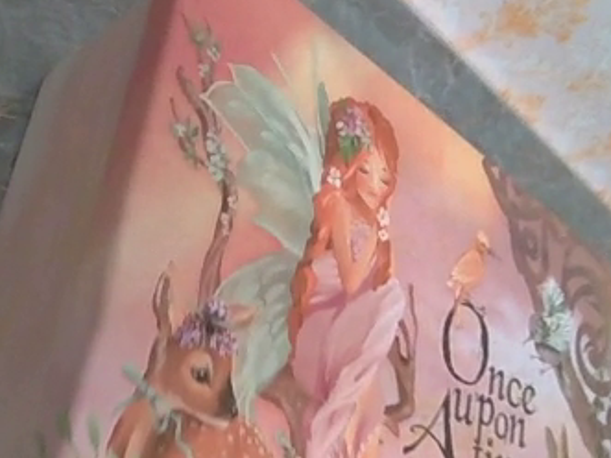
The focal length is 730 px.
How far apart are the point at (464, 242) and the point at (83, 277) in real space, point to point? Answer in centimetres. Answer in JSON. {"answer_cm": 14.0}
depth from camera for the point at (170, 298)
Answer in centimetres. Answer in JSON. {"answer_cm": 15.9}
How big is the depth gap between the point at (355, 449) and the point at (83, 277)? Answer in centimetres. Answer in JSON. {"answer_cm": 4.3}
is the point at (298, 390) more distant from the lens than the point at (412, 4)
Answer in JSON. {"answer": false}
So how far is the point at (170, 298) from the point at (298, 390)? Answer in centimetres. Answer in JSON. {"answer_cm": 4.5}
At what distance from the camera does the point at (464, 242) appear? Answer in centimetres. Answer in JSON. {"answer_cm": 25.2}
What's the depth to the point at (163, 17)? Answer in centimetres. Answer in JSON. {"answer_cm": 17.9}
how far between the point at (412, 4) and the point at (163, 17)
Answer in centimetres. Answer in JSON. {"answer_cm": 27.8}
